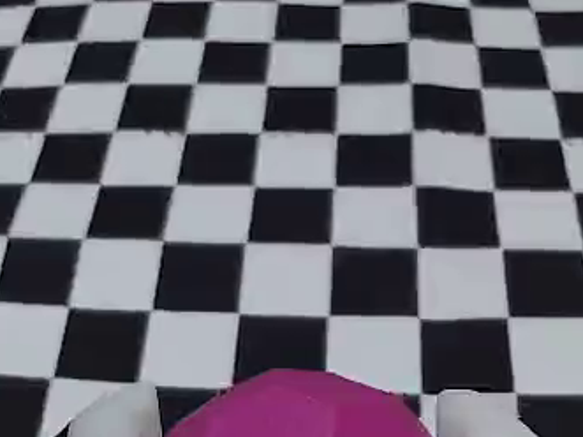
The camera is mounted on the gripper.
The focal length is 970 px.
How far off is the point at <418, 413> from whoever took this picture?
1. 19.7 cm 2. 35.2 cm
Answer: 1
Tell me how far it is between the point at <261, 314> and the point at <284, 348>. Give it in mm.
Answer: 11 mm
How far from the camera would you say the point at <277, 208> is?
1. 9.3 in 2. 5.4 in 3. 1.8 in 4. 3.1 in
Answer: 1
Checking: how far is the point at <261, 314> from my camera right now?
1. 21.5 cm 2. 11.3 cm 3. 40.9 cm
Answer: 1
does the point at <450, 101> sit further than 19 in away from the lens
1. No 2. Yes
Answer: 1
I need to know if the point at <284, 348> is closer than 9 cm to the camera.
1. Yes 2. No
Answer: 2
